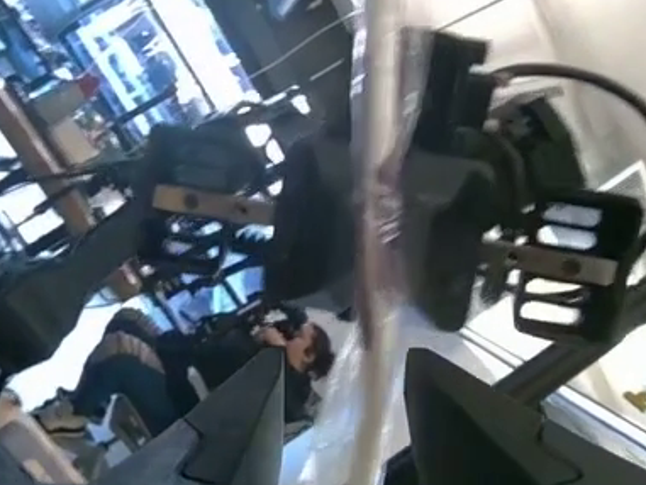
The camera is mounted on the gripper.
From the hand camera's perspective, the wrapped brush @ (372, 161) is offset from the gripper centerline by four centimetres up.
